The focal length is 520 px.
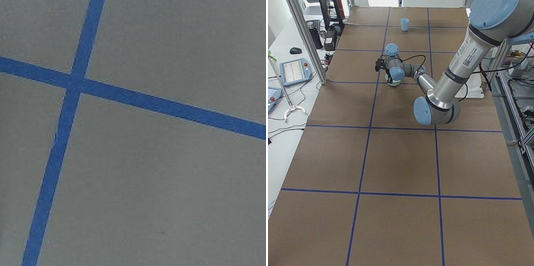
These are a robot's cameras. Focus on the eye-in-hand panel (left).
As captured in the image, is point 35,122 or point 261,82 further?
point 261,82

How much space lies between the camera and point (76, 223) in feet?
1.163

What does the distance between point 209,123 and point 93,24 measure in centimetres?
10.8

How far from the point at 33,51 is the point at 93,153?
8.2 cm

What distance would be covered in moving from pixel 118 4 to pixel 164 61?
0.169 feet

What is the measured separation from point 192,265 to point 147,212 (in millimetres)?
49

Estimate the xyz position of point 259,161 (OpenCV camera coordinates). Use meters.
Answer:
(0.089, 0.020, 0.385)

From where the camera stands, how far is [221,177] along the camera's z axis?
0.378 m

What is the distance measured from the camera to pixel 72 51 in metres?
0.359

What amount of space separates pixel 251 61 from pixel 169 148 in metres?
0.087

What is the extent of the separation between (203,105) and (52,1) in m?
0.129

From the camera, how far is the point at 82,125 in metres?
0.358

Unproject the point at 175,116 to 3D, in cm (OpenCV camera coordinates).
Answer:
(2.9, -1.2, 37.3)

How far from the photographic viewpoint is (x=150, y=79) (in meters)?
0.370

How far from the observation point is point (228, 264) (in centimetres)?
37.6

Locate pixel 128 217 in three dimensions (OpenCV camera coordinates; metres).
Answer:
(-0.003, 0.058, 0.363)

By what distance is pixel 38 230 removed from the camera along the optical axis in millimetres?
349

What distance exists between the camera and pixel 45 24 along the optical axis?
14.01 inches

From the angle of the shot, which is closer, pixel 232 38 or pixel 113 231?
pixel 113 231

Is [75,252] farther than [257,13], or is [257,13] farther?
[257,13]

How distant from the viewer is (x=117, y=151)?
36.3 centimetres
